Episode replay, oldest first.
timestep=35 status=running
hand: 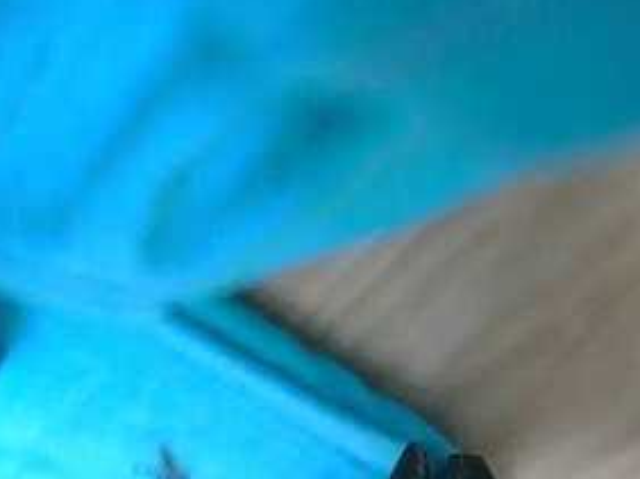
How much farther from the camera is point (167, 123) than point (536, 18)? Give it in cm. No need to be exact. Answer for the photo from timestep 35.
2 cm
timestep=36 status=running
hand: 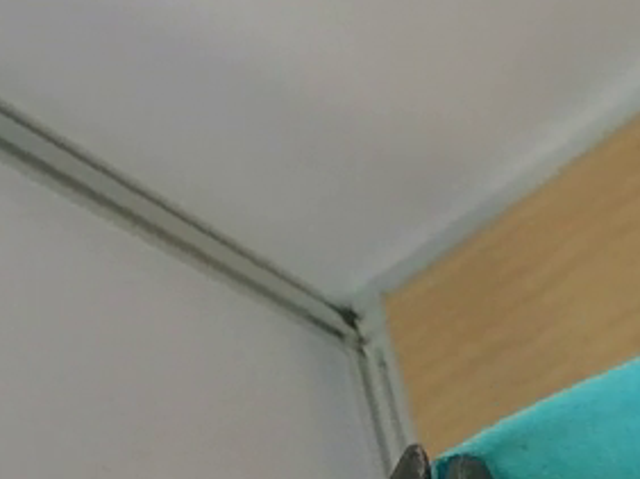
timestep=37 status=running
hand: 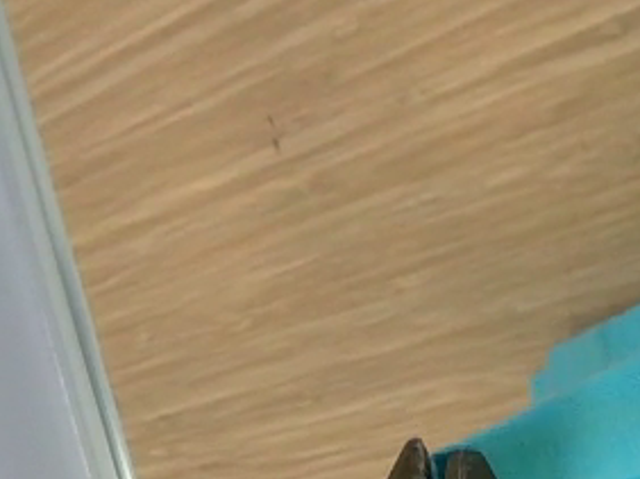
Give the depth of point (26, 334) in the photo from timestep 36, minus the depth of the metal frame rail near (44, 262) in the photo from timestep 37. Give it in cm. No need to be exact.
17 cm
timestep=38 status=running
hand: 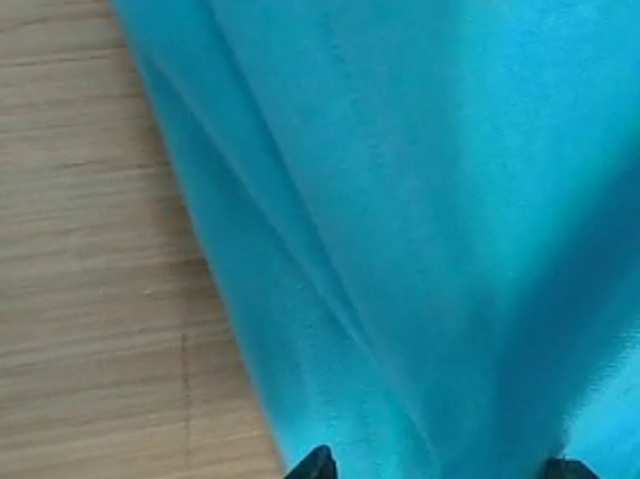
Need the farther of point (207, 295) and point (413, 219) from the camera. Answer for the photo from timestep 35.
point (207, 295)
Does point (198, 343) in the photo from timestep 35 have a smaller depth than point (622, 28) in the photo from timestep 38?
no
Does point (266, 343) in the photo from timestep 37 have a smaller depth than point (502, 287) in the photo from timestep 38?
no
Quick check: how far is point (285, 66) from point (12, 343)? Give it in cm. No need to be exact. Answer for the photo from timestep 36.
28 cm
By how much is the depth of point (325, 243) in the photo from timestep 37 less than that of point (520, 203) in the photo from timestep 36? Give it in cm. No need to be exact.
45 cm
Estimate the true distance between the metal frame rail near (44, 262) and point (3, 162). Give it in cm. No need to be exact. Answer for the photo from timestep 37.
5 cm
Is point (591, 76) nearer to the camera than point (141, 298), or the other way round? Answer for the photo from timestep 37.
point (591, 76)
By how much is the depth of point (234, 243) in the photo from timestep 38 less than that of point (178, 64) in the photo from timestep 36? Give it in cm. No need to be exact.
54 cm
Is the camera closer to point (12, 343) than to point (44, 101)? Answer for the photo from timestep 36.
yes
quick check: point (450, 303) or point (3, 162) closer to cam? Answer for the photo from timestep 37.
point (450, 303)
